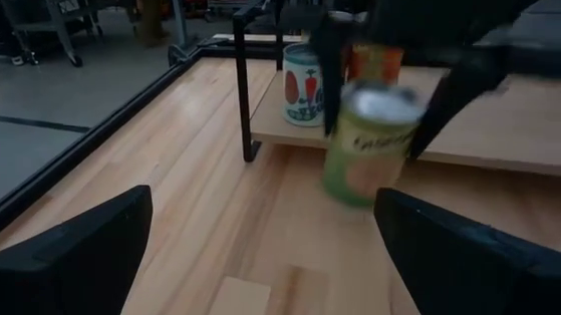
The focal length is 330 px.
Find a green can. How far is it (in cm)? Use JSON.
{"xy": [381, 111], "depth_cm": 23.2}
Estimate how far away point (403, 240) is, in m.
0.093
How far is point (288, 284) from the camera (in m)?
0.274
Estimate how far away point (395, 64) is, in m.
0.349
